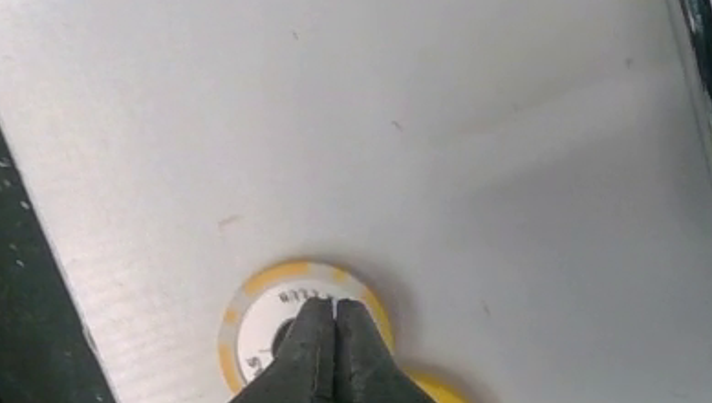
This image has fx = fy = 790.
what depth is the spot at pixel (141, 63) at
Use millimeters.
168 mm
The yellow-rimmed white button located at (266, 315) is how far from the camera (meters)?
0.181 m
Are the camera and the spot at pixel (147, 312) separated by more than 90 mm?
yes
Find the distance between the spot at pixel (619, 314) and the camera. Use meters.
0.190 m
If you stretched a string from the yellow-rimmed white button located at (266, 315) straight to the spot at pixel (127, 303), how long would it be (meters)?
0.032 m
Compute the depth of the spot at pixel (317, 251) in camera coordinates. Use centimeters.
18.0 cm
